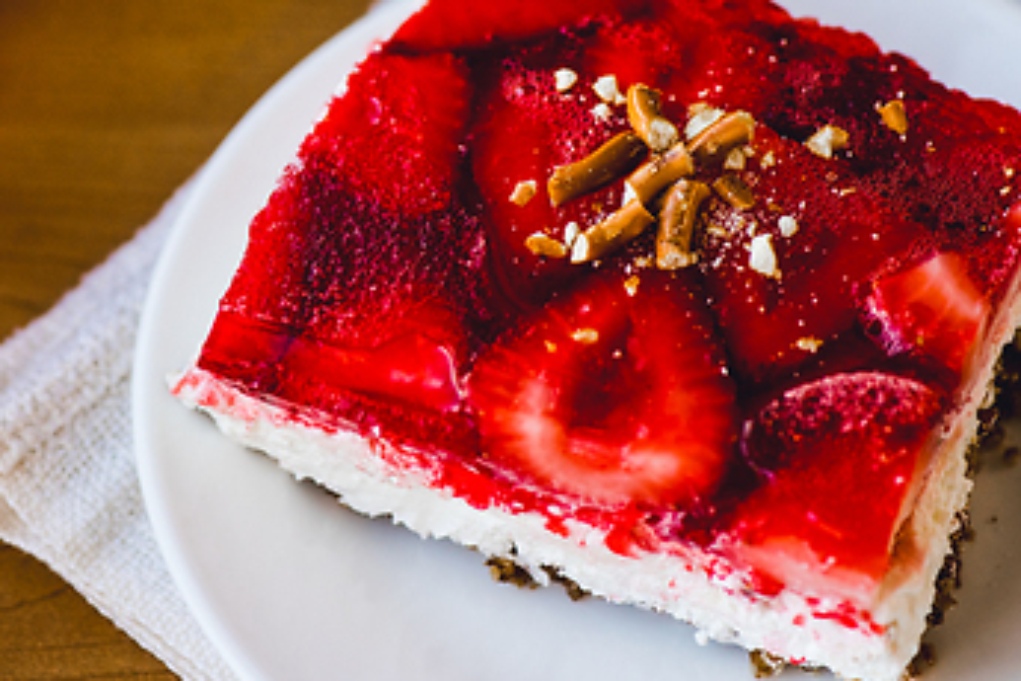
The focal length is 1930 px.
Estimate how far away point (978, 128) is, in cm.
20.7
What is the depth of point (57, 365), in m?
0.244
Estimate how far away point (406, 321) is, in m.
0.203
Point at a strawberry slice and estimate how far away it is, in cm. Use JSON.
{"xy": [611, 392], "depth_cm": 19.6}
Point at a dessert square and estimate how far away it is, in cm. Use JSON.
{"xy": [652, 300], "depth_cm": 19.9}
